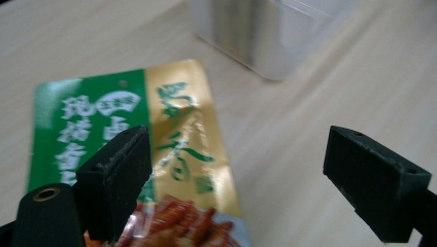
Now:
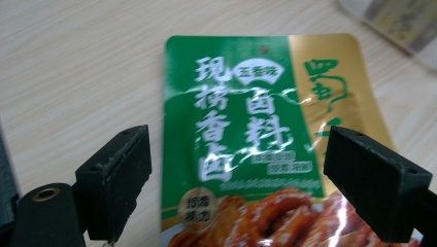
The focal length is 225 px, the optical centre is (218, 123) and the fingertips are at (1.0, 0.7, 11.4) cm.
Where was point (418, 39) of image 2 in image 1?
[248, 56]
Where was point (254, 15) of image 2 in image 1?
[126, 53]
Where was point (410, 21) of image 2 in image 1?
[237, 42]
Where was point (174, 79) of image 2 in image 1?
[42, 120]
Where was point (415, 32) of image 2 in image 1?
[244, 50]
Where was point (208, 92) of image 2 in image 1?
[71, 127]
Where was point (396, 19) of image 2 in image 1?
[229, 42]
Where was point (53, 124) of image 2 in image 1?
out of view
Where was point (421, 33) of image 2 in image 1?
[246, 51]
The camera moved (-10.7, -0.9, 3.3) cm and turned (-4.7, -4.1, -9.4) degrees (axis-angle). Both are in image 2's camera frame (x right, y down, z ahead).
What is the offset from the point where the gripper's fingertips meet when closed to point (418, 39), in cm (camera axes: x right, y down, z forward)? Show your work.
Same point in image 1: (248, 56)
Lens distortion: small
With the camera's turn undone = (248, 56) rotated by (4.7, 4.1, 9.4) degrees = (278, 42)
Disparity in x = 278 − 418 = -140 px
Pixels from centre = 278 − 218 = 60 px
Depth = (focal length × move right − pixels from centre × move ahead) ÷ disparity = (225 × (-10.7) − 60 × 3.3) ÷ (-140) = (-2407.5 − 198) ÷ (-140) = -2605.5 ÷ (-140) = 18.6 cm
Right of the camera ≈ 16.8 cm
Down from the camera ≈ -7.1 cm
Offset = (right, down, depth) − fingertips = (16.8, -7.1, 18.6) − (1.0, 0.7, 11.4) = (15.8, -7.8, 7.2) cm
Between the fingers? no
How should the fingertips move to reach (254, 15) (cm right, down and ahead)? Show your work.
Same point in image 1: (126, 53)
Lens distortion: small
With the camera's turn undone = (126, 53) rotated by (4.7, 4.1, 9.4) degrees = (156, 21)
Disparity in x = 156 − 254 = -98 px
Pixels from centre = 156 − 218 = -62 px
Depth = (focal length × move right − pixels from centre × move ahead) ÷ disparity = (225 × (-10.7) − (-62) × 3.3) ÷ (-98) = (-2407.5 − (-204.6)) ÷ (-98) = -2202.9 ÷ (-98) = 22.5 cm
Right of the camera = (x − centre x) × depth ÷ focal length = (254 − 218) × 22.5 ÷ 225 = 3.6 cm
Down from the camera = (y − centre y) × depth ÷ focal length = (15 − 123) × 22.5 ÷ 225 = -10.8 cm
Offset = (right, down, depth) − fingertips = (3.6, -10.8, 22.5) − (1.0, 0.7, 11.4) = (2.6, -11.5, 11.1) cm
Between the fingers? no
